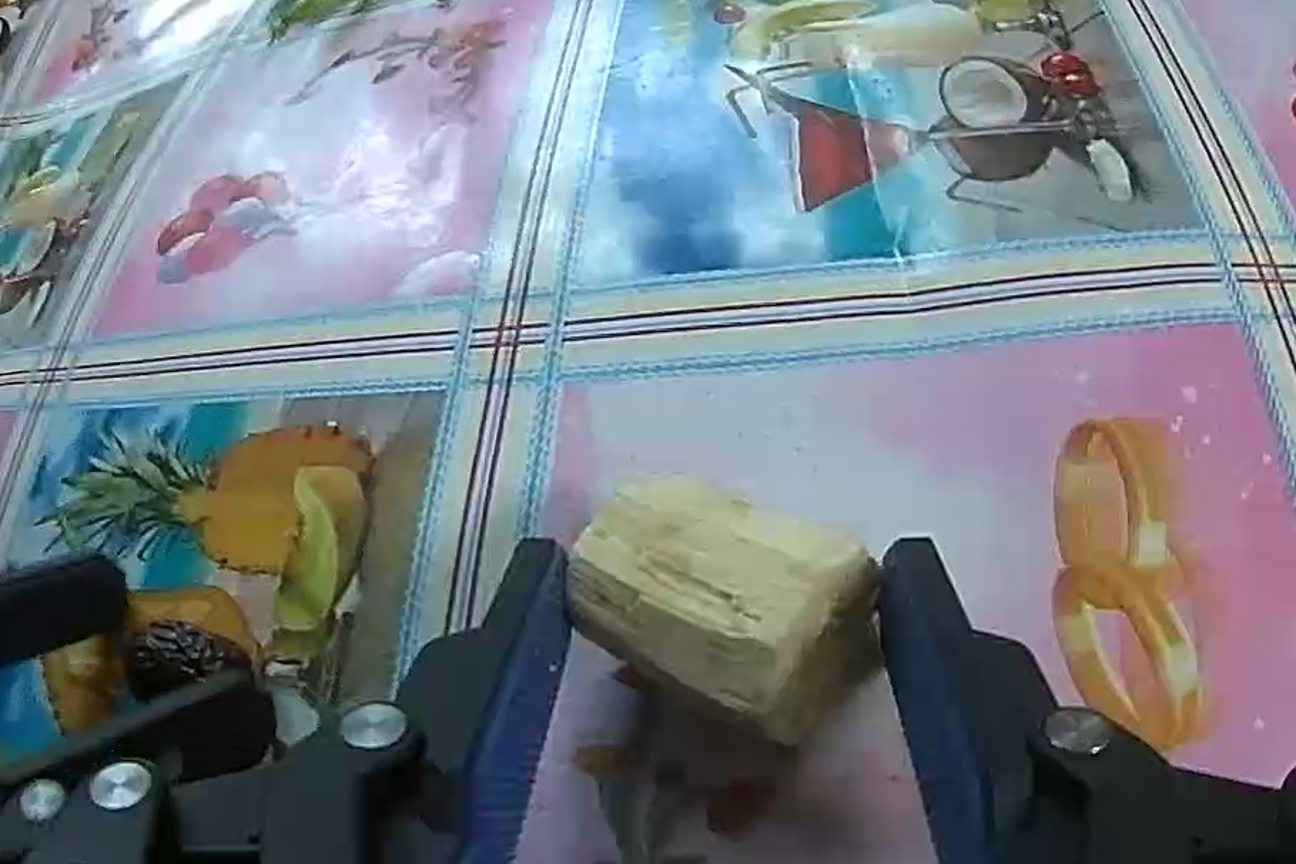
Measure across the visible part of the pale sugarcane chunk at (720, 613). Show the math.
Actual span ≈ 2.6 cm
Endpoints: (681, 689), (774, 513)
Span in pixels = √((774 − 681)² + (689 − 513)²) = 199 px
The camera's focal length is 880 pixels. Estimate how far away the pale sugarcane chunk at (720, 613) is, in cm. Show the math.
Depth = focal length × actual span ÷ span in pixels = 880 × 2.6 ÷ 199 = 11.5 cm
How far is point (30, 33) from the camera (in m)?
0.316
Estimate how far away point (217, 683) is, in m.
0.117
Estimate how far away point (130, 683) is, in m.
0.127
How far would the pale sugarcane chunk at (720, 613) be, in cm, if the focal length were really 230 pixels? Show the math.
Depth = focal length × actual span ÷ span in pixels = 230 × 2.6 ÷ 199 = 3.0 cm
